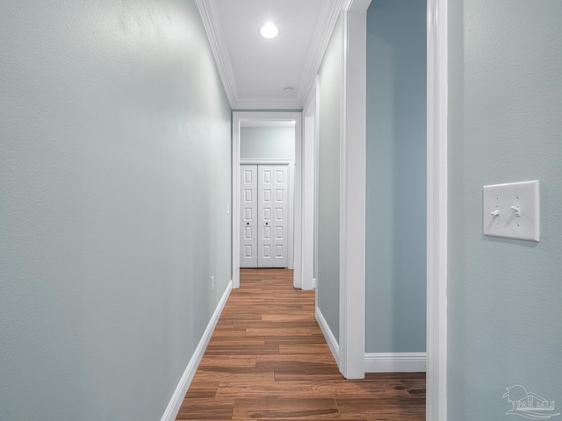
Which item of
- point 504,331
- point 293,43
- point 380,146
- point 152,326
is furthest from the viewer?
point 293,43

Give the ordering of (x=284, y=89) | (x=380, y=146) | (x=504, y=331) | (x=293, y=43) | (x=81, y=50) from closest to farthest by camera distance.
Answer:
(x=504, y=331)
(x=81, y=50)
(x=380, y=146)
(x=293, y=43)
(x=284, y=89)

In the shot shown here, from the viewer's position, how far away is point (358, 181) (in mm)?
1972

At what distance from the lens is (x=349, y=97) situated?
1.98 m

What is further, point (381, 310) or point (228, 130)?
point (228, 130)

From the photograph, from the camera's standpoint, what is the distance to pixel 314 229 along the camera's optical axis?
421 centimetres

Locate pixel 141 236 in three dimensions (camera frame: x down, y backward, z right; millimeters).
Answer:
(96, -1169, -515)

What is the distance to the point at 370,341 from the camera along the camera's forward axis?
6.83 feet

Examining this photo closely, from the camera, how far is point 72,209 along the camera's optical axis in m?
0.75

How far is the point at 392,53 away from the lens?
80.7 inches

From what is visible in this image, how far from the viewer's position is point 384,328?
2078 millimetres

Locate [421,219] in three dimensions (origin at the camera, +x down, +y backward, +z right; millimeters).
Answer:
(60, -2064, 915)

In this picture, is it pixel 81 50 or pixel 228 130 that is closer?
pixel 81 50

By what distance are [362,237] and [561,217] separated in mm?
1465

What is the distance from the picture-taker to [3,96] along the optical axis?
0.56 metres

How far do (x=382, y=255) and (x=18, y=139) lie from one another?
1918mm

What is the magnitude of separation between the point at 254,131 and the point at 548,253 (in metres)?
5.70

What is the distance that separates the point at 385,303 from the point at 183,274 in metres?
1.29

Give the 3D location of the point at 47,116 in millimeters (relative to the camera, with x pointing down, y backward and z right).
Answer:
(-199, -665, -490)

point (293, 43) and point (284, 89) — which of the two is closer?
point (293, 43)

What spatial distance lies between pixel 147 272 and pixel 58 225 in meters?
0.57

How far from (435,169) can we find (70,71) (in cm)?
93

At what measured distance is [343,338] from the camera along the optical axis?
6.57ft
